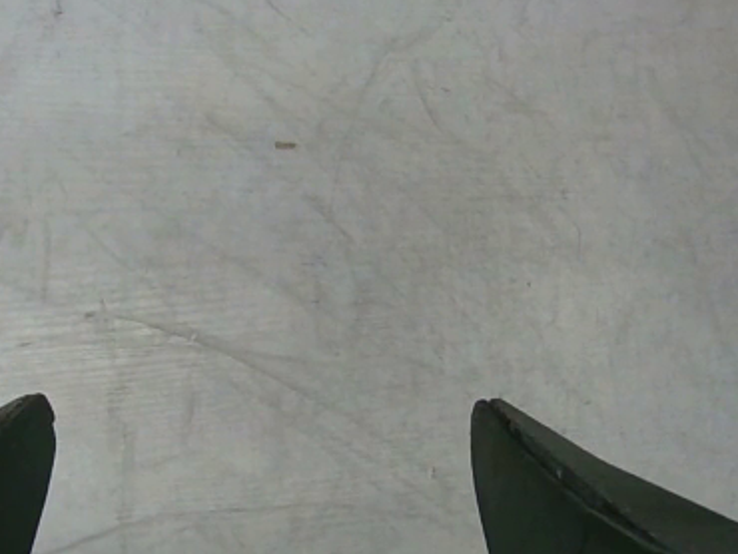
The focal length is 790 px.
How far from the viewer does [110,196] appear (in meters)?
0.350

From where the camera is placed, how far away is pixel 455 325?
15.17 inches

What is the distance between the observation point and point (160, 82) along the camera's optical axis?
0.368m

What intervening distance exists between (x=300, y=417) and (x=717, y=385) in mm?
221

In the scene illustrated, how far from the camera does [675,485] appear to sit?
401 millimetres

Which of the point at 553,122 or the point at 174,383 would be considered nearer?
the point at 174,383

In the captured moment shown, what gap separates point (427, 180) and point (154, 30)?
15.0 cm

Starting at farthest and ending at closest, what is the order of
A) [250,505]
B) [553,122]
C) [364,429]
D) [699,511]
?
[553,122]
[364,429]
[250,505]
[699,511]

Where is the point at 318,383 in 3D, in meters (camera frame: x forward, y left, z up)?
(0.359, 0.024, -0.049)

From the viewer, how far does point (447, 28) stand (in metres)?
0.419

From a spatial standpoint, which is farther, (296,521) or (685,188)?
(685,188)

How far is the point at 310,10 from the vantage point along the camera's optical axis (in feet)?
1.308

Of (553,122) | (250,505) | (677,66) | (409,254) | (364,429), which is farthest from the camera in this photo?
(677,66)

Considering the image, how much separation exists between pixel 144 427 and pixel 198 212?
0.101 m

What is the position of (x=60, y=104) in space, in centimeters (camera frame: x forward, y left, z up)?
(35.2, 14.1, 7.9)

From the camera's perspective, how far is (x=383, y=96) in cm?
40.1

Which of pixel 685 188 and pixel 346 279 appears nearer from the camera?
pixel 346 279

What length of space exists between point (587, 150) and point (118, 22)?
24.6cm

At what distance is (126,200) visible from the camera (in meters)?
0.352

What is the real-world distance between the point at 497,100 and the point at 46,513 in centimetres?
29.6

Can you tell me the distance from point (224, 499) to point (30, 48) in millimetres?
224

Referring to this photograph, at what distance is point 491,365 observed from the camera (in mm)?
386

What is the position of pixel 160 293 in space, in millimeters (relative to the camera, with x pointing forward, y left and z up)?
(347, 94, -8)
